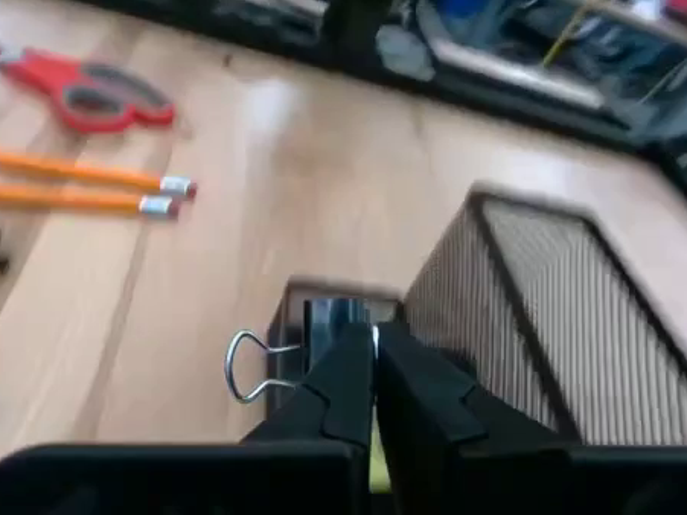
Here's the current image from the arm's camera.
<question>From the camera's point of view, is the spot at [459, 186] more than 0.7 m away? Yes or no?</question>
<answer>No.</answer>
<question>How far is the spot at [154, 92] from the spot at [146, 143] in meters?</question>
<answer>approx 0.051 m</answer>
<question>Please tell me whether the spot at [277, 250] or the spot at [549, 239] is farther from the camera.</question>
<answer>The spot at [277, 250], it's more distant.</answer>
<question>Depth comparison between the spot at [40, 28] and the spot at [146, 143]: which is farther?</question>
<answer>That's the spot at [40, 28].</answer>
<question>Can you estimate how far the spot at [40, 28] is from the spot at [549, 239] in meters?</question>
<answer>About 0.364 m apart.</answer>
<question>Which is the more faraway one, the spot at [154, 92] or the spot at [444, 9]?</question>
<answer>My answer is the spot at [444, 9].</answer>
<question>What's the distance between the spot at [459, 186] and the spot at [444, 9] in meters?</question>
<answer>Close to 3.205 m.</answer>
